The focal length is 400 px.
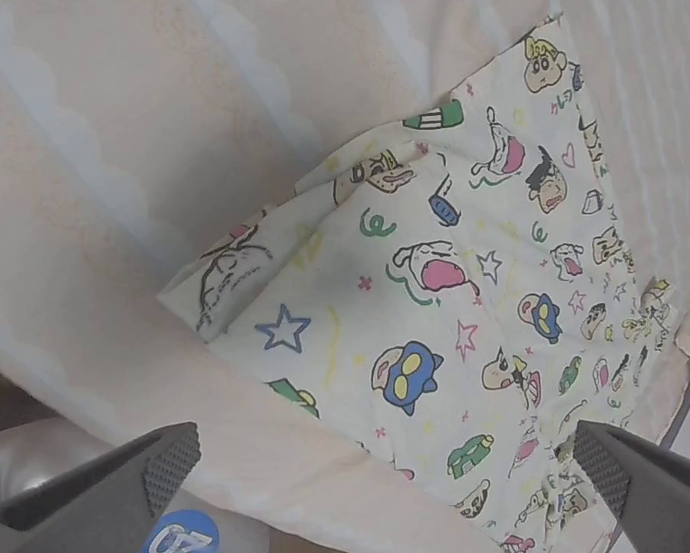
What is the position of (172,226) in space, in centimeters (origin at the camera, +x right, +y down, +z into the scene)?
(-7.1, -1.9, 15.7)

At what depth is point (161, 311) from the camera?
0.164 metres

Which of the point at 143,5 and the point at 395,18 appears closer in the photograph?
the point at 143,5

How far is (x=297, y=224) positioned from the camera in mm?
173

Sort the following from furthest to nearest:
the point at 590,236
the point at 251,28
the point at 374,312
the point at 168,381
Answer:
1. the point at 590,236
2. the point at 374,312
3. the point at 168,381
4. the point at 251,28

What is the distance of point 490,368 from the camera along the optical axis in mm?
258

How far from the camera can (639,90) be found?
13.05 inches

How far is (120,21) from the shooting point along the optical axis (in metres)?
0.124

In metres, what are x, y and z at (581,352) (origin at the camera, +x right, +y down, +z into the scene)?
(0.239, 0.082, 0.364)

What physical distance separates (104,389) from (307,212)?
0.390 feet

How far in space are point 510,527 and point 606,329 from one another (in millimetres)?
239

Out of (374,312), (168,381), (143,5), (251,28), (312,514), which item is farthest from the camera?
(312,514)

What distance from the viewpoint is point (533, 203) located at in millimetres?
272

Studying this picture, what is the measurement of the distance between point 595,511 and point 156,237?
87.2cm

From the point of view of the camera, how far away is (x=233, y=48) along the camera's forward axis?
0.489 ft

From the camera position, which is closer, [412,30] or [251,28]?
[251,28]

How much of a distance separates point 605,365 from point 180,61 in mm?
492

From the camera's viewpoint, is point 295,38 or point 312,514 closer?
point 295,38

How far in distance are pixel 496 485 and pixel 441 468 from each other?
0.092m

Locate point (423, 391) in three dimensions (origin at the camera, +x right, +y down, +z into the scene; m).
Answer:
(0.046, 0.070, 0.235)

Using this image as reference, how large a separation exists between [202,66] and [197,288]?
3.55 inches

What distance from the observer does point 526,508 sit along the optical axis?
1.197 feet

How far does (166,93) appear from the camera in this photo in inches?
5.57
